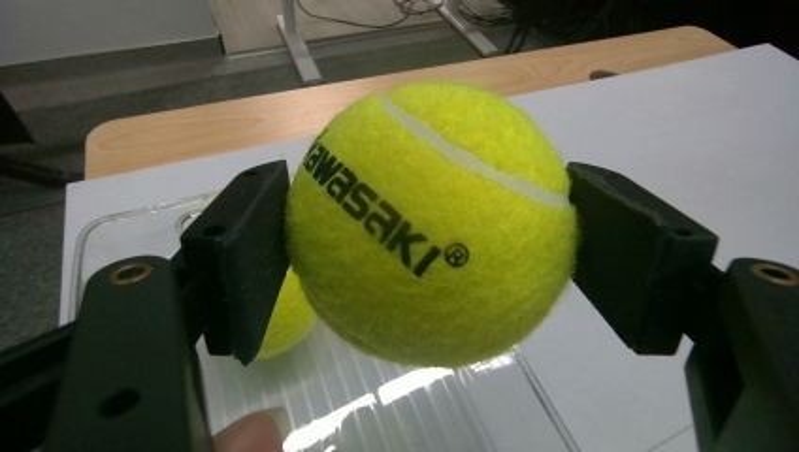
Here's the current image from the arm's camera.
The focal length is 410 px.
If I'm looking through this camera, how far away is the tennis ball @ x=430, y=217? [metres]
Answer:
Approximately 0.081 m.
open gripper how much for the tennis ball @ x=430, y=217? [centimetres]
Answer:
Approximately 6.7 cm.
